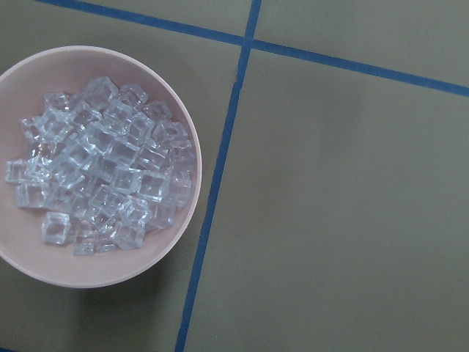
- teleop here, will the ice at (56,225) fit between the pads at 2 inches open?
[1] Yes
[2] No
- [1] Yes
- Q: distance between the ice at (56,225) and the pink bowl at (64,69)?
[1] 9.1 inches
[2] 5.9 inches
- [2] 5.9 inches
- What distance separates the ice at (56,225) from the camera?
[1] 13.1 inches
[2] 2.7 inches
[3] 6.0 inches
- [1] 13.1 inches
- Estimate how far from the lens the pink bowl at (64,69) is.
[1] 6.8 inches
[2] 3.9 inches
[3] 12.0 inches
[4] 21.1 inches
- [3] 12.0 inches
